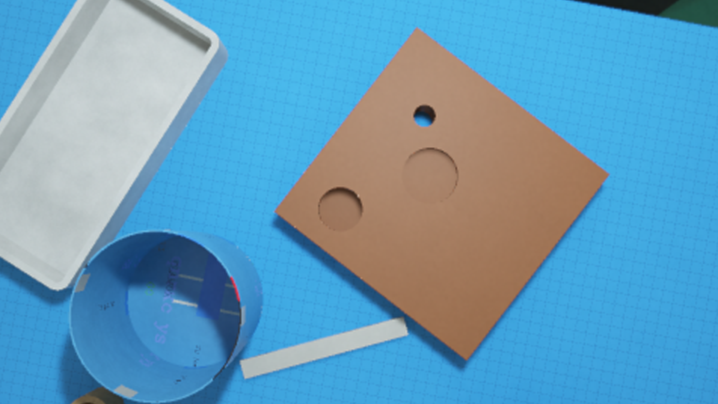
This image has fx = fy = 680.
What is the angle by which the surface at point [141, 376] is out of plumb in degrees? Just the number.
1
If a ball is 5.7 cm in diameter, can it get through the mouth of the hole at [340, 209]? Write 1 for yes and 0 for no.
0
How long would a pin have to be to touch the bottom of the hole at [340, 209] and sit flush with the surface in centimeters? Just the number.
1.3
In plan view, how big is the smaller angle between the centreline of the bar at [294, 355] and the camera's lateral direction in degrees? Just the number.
15
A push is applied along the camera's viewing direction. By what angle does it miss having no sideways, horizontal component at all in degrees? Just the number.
3
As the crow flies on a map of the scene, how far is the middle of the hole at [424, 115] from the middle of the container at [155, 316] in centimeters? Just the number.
22.3
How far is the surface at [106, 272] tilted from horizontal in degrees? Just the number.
89
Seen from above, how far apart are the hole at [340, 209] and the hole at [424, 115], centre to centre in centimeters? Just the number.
9.3
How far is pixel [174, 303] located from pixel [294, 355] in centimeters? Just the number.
10.1
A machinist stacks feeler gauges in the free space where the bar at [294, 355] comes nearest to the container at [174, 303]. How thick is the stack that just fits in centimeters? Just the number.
0.6
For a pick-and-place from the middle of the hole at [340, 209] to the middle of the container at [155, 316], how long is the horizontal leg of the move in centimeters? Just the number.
13.3
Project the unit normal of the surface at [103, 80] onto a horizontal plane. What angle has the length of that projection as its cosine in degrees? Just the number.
90
